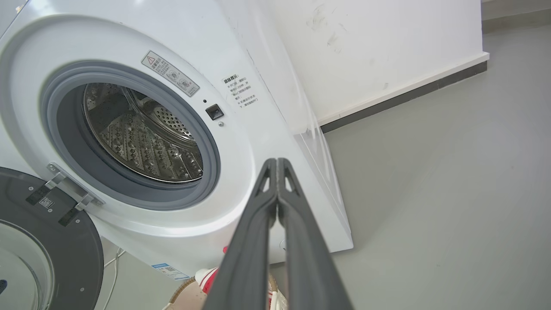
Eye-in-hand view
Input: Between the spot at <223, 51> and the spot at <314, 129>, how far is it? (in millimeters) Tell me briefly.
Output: They're about 451 millimeters apart.
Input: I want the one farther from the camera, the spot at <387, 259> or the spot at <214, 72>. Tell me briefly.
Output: The spot at <387, 259> lies farther out.
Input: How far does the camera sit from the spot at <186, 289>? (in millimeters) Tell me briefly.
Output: 541 millimeters or so.
